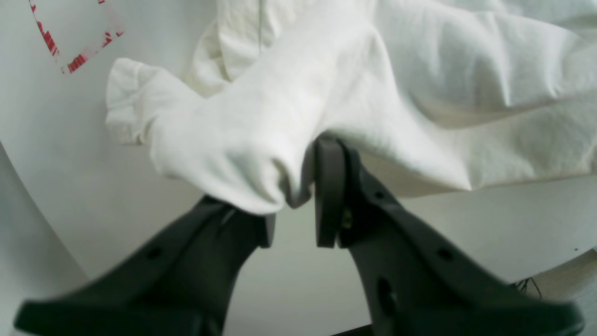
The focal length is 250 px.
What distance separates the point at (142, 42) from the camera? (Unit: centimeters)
It's about 22.1 cm away.

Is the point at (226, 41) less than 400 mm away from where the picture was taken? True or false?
true

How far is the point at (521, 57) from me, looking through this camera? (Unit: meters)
0.155 m, roughly.

